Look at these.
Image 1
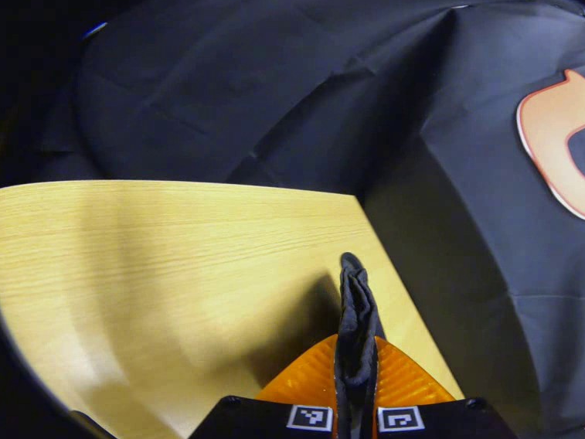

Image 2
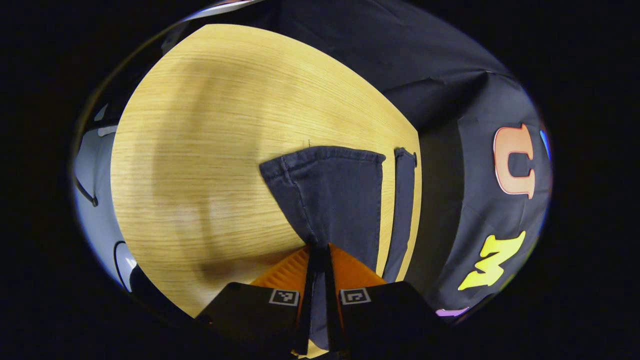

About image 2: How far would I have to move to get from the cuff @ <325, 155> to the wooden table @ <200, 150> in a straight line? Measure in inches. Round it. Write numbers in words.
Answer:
four inches
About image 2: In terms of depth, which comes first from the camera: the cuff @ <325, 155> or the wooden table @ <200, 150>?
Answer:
the wooden table
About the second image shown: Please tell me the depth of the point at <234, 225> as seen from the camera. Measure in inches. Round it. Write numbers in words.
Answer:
four inches
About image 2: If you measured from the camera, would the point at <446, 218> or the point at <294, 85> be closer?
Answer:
the point at <294, 85>
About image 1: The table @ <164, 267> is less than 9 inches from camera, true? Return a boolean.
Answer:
true
